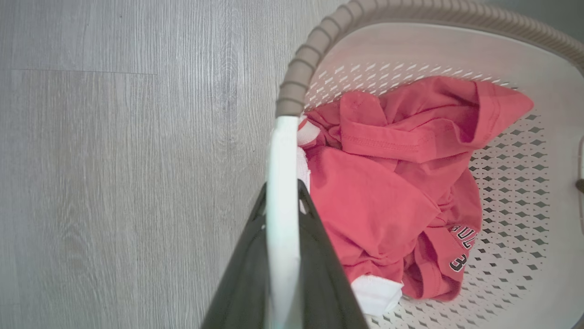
Checking the spot at (434,205) against the spot at (351,49), the farther from the camera turns out to be the spot at (434,205).
Depth-wise, the spot at (177,231) exceeds the spot at (393,318) by 137 millimeters.
The distance from the camera to the spot at (325,215) is 169 millimeters.
In this image, the depth of the spot at (335,18) is roughly 91 millimeters.
From the lens, the spot at (121,168) is about 311 millimeters away.
